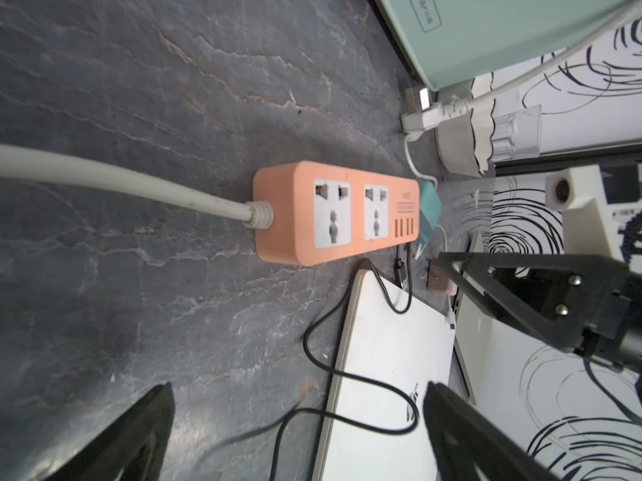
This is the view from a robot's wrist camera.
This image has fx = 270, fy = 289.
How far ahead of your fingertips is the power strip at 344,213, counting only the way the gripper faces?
roughly 8.3 cm

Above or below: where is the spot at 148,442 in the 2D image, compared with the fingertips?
below

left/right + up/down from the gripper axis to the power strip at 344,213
2.7 cm right, 3.3 cm up

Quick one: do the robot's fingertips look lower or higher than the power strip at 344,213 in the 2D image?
lower

